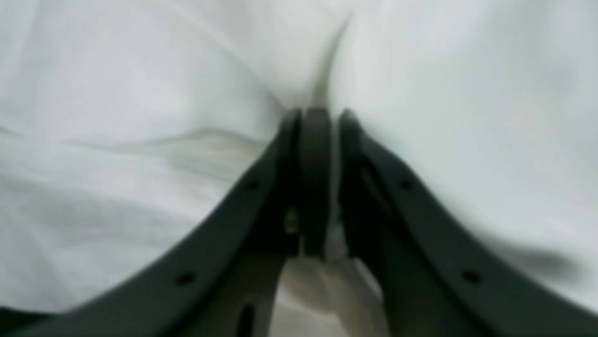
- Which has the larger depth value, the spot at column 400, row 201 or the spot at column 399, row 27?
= spot at column 399, row 27
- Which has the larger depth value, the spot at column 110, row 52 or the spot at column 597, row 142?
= spot at column 110, row 52
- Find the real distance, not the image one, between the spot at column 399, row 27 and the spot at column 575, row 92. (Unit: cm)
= 6.1
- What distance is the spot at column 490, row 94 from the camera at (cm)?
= 11.3
